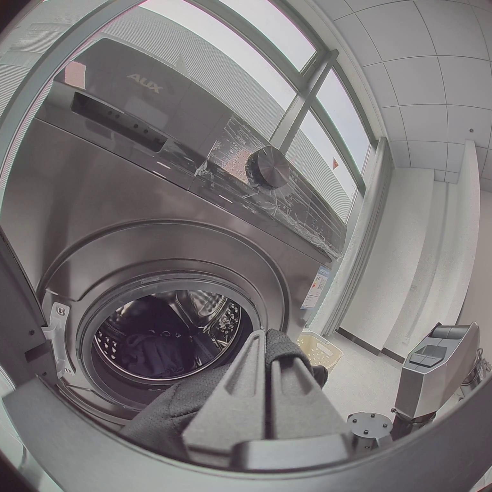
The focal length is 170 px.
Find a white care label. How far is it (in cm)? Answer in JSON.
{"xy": [323, 274], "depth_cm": 38.4}
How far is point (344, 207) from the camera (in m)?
1.906
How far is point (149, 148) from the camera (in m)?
0.132
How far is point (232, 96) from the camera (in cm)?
82.2
